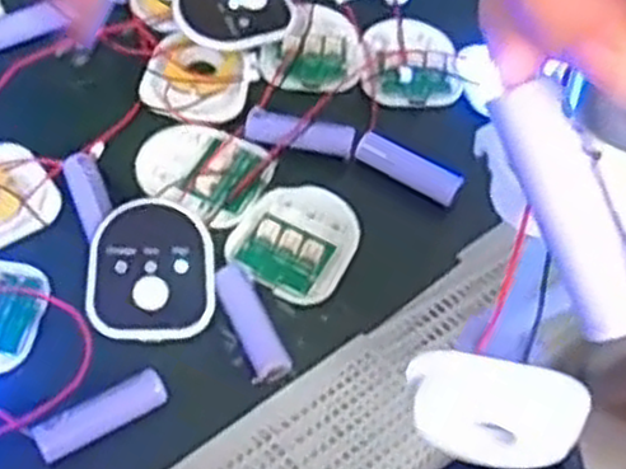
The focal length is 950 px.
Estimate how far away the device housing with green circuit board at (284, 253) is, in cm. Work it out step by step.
Endpoints: (332, 192), (264, 288)
True span: about 5.0 cm
Span in pixels = sqrt((332 - 264)^2 + (288 - 192)^2) = 118 px
Distance from the camera = focal length * true span / span in pixels = 950 * 5.0 / 118 = 40.3 cm
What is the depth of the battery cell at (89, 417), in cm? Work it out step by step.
Endpoints: (37, 450), (164, 384)
True span: about 5.3 cm
Span in pixels = sqrt((164 - 37)^2 + (450 - 384)^2) = 143 px
Distance from the camera = focal length * true span / span in pixels = 950 * 5.3 / 143 = 35.2 cm
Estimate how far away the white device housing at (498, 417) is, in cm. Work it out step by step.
Endpoints: (405, 376), (590, 412)
True span: about 5.3 cm
Span in pixels = sqrt((590 - 405)^2 + (412 - 376)^2) = 188 px
Distance from the camera = focal length * true span / span in pixels = 950 * 5.3 / 188 = 26.8 cm
